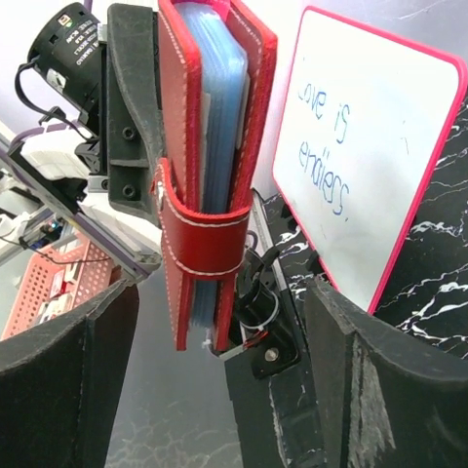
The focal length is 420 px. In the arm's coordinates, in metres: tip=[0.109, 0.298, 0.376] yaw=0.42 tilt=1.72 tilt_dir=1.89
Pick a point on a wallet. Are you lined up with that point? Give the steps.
Wallet: pixel (205, 238)
Going straight down, the gripper lands at: (219, 288)
Error right in the picture: about 0.018 m (as if seen from straight overhead; perspective puts the point's pixel left of the landing spot)
Error up in the picture: about -0.017 m (as if seen from straight overhead; perspective puts the point's pixel above the landing spot)
Picture right, in the arm's axes = (cos(yaw), sin(yaw)) = (cos(0.42), sin(0.42)) = (0.913, 0.408)
Picture up, in the arm's axes = (-sin(yaw), cos(yaw)) = (-0.408, 0.913)
Move = error right * picture right + error up * picture up = 0.018 * (0.913, 0.408) + (-0.017) * (-0.408, 0.913) = (0.023, -0.008) m
Target = tip + move = (0.109, 0.298) + (0.023, -0.008) = (0.132, 0.290) m
Distance to move = sqrt(0.023^2 + (-0.008)^2) = 0.024 m
Lined up (within 0.02 m)? 0.024 >= 0.02, so no
